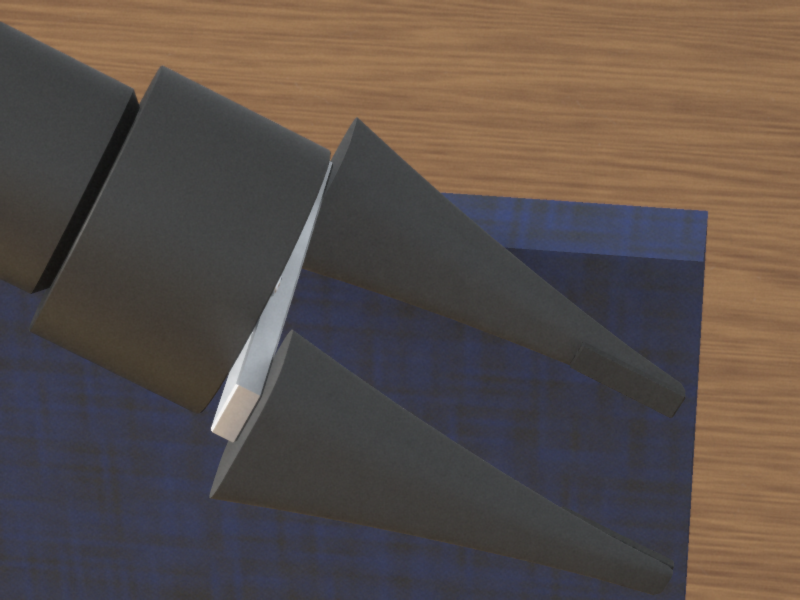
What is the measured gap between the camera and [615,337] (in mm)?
744

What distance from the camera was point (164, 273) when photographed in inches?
26.10

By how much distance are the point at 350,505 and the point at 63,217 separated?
88 mm

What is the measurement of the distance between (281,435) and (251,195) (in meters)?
0.059

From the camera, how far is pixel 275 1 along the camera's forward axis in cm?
260.3

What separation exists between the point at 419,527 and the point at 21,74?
12.9 centimetres

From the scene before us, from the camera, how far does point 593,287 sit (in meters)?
0.766

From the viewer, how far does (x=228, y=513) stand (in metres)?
0.831

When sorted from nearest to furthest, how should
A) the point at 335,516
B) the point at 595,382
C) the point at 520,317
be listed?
the point at 335,516
the point at 520,317
the point at 595,382

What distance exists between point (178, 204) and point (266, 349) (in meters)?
0.036

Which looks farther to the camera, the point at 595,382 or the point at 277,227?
the point at 595,382

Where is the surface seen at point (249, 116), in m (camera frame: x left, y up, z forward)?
(0.033, 0.040, 0.684)

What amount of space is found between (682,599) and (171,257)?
8.84 inches

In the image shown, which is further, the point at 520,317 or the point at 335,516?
the point at 520,317

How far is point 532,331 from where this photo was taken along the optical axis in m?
0.739

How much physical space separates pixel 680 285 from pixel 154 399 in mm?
142

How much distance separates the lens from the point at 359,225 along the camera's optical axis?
0.731 metres

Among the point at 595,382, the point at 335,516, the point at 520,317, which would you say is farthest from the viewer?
the point at 595,382

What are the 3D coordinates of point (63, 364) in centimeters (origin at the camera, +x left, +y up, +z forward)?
(8.6, -1.7, 80.5)

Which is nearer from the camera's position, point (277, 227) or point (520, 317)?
point (277, 227)

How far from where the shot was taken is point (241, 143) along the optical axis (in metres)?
0.674

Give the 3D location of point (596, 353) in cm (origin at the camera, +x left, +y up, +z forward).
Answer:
(-4.6, -1.3, 73.7)

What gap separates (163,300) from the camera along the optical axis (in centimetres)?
66.5
